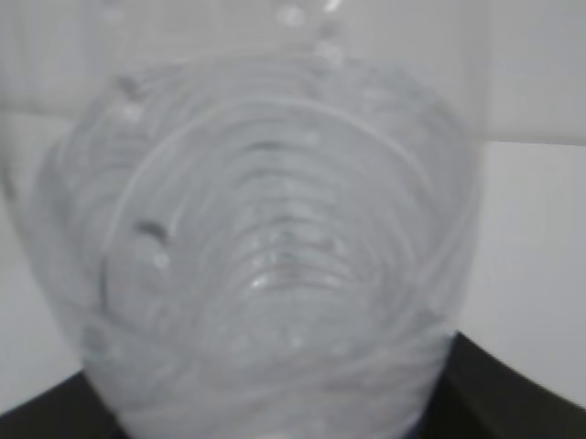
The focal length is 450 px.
Now find how far the surface at <497, 242> is from the surface at <493, 230>. 0.013 m
How far is the surface at <311, 42> from me, looking through this camera? 0.427 m
Is it the surface at <435, 55> or the surface at <497, 242> that's closer to the camera? The surface at <497, 242>
Range to the surface at <303, 26>? 0.416 m
